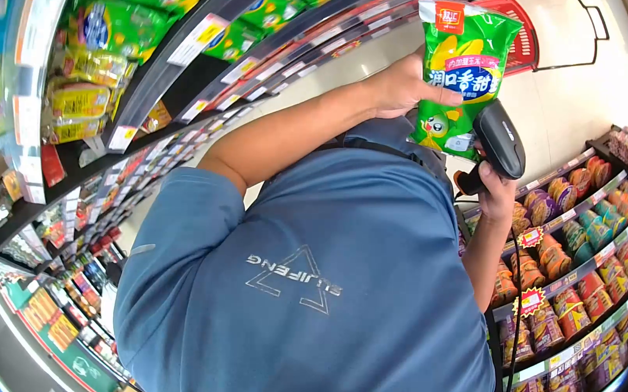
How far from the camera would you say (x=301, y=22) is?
0.409m

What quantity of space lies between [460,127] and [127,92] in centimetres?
54.3

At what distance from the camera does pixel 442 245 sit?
0.822ft

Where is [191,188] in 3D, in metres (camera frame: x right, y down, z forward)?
(-0.112, -0.006, 0.198)

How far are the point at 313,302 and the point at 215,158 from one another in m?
0.224

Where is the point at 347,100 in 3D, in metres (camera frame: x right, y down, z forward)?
(0.040, -0.114, 0.270)

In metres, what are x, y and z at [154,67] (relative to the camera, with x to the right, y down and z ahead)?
(-0.234, -0.185, 0.256)

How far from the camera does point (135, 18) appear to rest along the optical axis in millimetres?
181

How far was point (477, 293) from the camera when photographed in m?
0.317

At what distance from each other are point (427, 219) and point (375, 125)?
0.571 feet

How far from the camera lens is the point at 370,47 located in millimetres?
983

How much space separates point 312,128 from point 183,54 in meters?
0.221

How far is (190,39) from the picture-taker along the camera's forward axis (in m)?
0.242

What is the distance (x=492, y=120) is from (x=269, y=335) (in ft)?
1.006

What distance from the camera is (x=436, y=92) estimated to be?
0.759 feet

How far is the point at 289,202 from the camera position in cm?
23.4

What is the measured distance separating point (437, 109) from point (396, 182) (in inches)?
4.55

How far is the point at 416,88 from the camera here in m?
0.230
